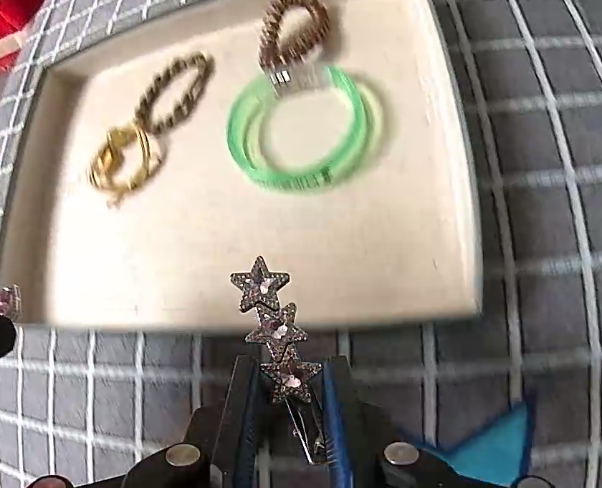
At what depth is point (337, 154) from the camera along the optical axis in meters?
0.219

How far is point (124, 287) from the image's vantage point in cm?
24.9

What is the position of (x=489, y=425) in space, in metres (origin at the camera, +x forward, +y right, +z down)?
(0.172, 0.084, 0.080)

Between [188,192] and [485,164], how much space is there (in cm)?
16.4

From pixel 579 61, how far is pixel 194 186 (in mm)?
238

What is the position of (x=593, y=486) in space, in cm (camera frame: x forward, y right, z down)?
(14.7, 13.6, 10.9)

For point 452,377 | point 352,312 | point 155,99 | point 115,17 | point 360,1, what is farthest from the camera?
point 115,17

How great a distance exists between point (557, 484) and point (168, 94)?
321 mm

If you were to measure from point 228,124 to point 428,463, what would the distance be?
218 millimetres

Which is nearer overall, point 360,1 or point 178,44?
point 360,1

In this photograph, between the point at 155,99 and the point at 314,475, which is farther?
the point at 155,99

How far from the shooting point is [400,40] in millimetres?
237

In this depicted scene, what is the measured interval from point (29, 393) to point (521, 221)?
328 millimetres

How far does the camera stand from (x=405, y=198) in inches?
8.31

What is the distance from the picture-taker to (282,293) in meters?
0.216

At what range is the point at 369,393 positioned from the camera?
0.634 feet

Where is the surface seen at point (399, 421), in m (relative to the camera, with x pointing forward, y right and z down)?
(0.185, 0.045, 0.080)

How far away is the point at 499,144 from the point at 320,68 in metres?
0.112

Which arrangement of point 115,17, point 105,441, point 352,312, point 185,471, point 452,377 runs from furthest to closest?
1. point 115,17
2. point 105,441
3. point 352,312
4. point 452,377
5. point 185,471

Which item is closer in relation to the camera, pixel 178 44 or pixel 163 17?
pixel 163 17

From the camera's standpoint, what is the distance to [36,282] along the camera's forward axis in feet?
0.909

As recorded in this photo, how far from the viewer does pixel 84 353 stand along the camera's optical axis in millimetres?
250

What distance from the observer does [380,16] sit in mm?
247
